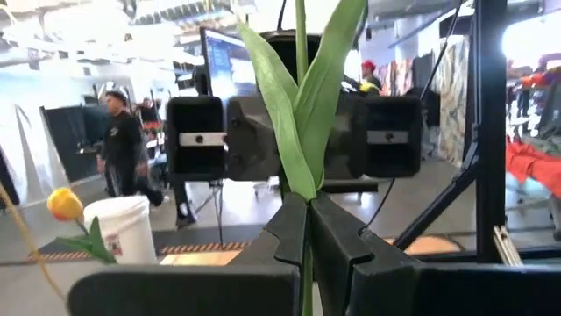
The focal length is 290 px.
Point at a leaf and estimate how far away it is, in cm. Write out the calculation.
Position in the image: (316, 101)
Edges: (300, 84), (339, 93)
Apparent size = √((339 − 300)² + (93 − 84)²) = 40 px
Actual size ≈ 1.5 cm
Depth = focal length × actual size ÷ apparent size = 290 × 1.5 ÷ 40 = 10.9 cm
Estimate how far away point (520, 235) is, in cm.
208.8
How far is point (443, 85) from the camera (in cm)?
387.0
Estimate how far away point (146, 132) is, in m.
4.38
